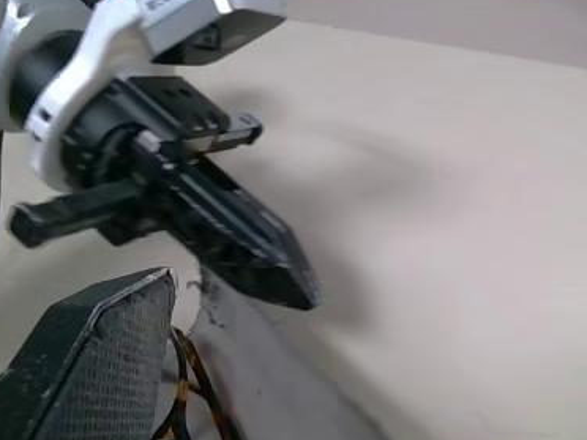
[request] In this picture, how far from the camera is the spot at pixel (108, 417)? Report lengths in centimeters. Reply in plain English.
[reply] From the lens, the spot at pixel (108, 417) is about 7.4 centimetres away.
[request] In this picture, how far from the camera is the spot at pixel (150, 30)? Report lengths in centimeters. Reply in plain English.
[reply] From the lens, the spot at pixel (150, 30) is about 21.6 centimetres away.
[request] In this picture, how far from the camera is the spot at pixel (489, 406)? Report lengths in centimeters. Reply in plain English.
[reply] From the lens, the spot at pixel (489, 406) is about 21.8 centimetres away.
